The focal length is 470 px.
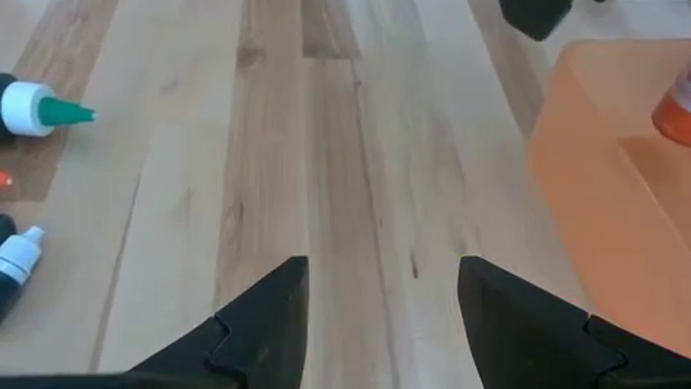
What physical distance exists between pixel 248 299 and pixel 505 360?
0.151ft

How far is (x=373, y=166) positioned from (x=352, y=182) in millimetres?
17

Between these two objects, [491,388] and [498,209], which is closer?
[491,388]

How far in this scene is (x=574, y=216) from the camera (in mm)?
234

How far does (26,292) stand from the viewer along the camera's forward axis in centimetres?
20.3

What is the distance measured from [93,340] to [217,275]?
56 mm

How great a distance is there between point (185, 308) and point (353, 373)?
0.256 feet

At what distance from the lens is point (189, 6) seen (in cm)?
33.7

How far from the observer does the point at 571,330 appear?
0.069 meters

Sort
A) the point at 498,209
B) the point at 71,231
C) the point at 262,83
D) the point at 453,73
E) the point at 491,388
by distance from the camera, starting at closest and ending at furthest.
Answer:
the point at 491,388
the point at 71,231
the point at 498,209
the point at 262,83
the point at 453,73

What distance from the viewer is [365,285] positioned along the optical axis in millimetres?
220

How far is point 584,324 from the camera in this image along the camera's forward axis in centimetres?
7.2

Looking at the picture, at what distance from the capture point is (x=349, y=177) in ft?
0.844

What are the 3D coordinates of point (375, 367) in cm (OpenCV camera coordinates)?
(1.2, 7.3, 19.8)

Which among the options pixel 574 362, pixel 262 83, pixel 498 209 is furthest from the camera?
pixel 262 83

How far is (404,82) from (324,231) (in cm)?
12.7

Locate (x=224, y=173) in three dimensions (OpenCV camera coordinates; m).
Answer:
(-0.065, -0.011, 0.252)

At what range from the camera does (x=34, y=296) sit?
202 millimetres

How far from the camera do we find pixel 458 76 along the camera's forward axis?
1.042 ft

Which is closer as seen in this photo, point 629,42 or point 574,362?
point 574,362

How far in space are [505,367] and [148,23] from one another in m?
0.324

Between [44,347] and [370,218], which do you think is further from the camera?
[370,218]

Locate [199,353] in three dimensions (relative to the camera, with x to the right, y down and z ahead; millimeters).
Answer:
(-20, 21, 63)
